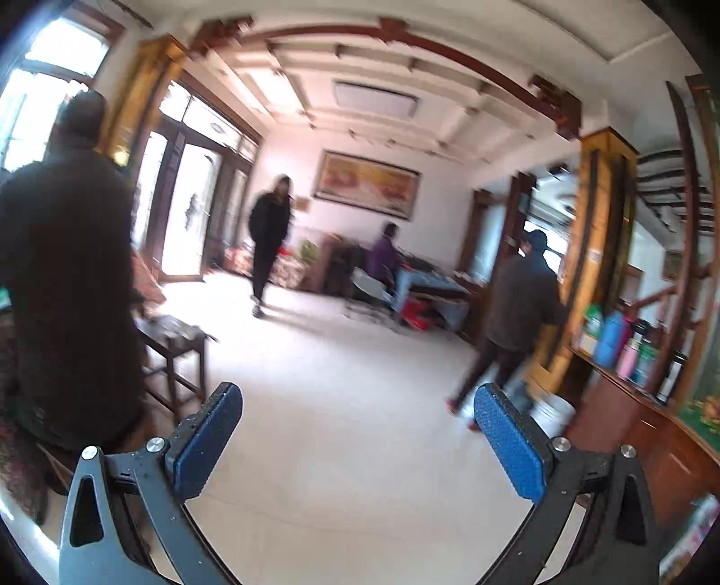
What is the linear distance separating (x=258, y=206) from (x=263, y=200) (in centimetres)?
7.8

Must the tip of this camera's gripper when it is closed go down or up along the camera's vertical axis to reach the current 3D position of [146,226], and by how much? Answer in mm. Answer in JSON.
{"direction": "up", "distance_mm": 900}

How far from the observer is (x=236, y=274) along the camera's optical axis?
422.2cm

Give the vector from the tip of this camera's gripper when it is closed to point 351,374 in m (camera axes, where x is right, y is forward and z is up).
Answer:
(-0.059, 1.991, -0.527)

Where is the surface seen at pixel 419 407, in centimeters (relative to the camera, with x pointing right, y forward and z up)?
(43.6, 186.6, -75.4)

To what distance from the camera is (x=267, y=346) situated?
2.211 meters

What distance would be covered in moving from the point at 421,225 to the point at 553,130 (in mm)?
2815

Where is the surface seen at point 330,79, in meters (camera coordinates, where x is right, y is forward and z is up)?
(-0.365, 2.756, 2.936)

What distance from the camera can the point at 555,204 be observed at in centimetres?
390.4

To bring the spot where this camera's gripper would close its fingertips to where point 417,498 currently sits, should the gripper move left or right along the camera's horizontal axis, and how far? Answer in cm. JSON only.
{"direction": "right", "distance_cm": 27.7}

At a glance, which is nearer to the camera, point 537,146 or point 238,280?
point 537,146

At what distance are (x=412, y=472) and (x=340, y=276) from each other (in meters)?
3.279

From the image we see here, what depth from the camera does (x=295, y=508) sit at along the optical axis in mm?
863

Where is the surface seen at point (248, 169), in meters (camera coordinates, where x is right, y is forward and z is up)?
(-1.996, 4.321, 2.413)

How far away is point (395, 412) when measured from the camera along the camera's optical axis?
1750 mm

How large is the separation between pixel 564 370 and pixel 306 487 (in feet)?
6.090

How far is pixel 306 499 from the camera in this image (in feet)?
3.029

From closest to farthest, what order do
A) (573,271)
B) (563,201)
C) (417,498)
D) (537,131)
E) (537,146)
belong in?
(417,498), (573,271), (537,131), (537,146), (563,201)

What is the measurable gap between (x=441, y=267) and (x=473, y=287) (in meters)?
1.043

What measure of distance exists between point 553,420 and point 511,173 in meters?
3.312

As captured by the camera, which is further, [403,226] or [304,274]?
[403,226]

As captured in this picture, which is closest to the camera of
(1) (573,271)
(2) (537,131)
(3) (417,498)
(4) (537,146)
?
(3) (417,498)

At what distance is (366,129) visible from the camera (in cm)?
409.8

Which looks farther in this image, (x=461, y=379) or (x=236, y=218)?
(x=236, y=218)

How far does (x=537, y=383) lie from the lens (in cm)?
185.0

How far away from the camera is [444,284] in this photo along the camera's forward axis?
3528 millimetres

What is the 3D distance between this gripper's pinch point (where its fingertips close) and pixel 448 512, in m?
1.321
